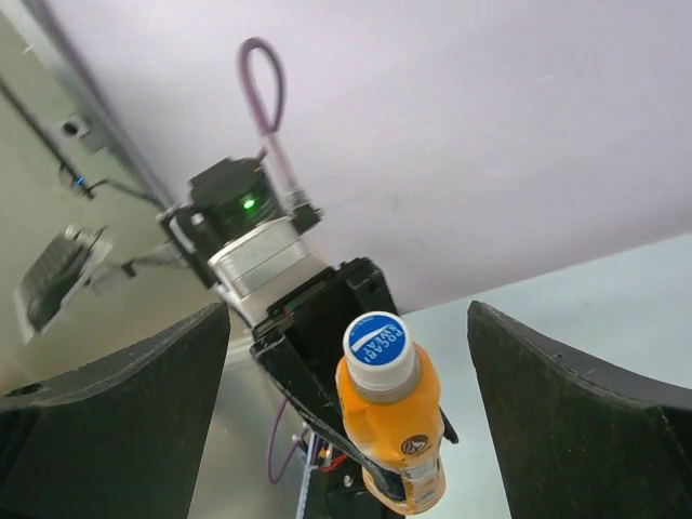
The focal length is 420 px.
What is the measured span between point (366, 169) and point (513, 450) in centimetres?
69.3

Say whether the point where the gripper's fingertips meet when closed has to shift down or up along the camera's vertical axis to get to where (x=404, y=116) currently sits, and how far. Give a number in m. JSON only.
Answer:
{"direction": "up", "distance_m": 0.261}

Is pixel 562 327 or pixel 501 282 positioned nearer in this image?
pixel 562 327

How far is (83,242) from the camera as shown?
770 millimetres

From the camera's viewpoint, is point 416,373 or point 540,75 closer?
point 416,373

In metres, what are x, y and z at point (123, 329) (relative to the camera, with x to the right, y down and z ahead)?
(-0.659, 0.194, 1.218)

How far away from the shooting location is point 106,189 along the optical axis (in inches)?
31.53

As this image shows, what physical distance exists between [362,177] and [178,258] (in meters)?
0.412

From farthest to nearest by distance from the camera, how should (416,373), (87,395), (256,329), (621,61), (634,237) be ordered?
(634,237) > (621,61) > (256,329) > (416,373) > (87,395)

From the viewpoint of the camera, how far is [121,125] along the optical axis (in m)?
0.750

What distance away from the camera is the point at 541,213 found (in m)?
0.782

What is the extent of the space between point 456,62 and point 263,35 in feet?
0.999

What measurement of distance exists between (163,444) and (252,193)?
0.204 m

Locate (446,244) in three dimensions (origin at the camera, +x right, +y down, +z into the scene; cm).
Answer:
(18.8, -3.4, 83.8)

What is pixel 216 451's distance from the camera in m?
0.778

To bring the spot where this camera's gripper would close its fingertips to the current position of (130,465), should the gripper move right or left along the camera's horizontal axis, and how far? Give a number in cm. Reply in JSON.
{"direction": "left", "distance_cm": 4.3}

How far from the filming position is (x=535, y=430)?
0.094 m

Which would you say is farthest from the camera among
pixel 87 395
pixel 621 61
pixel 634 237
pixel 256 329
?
pixel 634 237

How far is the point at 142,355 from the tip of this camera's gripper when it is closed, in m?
0.071

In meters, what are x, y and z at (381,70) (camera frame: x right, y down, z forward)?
(0.048, -0.305, 0.671)

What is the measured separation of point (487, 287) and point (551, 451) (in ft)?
2.736

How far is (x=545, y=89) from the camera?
2.179ft

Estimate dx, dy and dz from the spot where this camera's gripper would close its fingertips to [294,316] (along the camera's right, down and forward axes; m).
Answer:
(-0.034, 0.017, 0.114)

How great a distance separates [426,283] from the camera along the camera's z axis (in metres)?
0.893

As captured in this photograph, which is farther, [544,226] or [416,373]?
[544,226]

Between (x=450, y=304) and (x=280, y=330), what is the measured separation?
2.029ft

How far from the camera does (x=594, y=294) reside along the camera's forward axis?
700 millimetres
